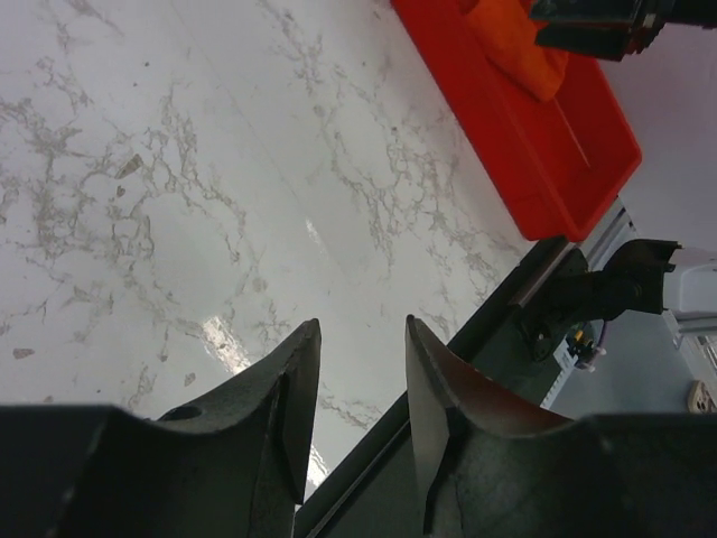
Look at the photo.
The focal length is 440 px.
the surface at [477, 352] distance from lens (metres) = 0.505
distance from camera to the surface at [472, 220] (metres) = 0.547
Euclidean distance the surface at [527, 191] to the surface at [472, 220] (metres) = 0.080
est. distance the surface at [280, 317] to the surface at [119, 235] (metres) = 0.140
